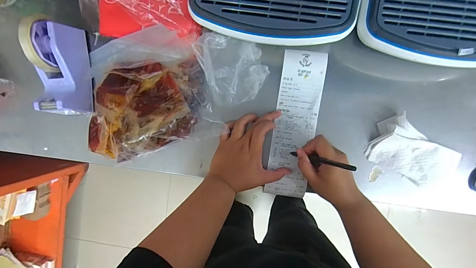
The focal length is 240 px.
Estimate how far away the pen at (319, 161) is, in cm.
39.6
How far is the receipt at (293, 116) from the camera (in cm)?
45.4
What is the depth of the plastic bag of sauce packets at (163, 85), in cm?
44.4
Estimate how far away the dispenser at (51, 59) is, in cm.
43.1
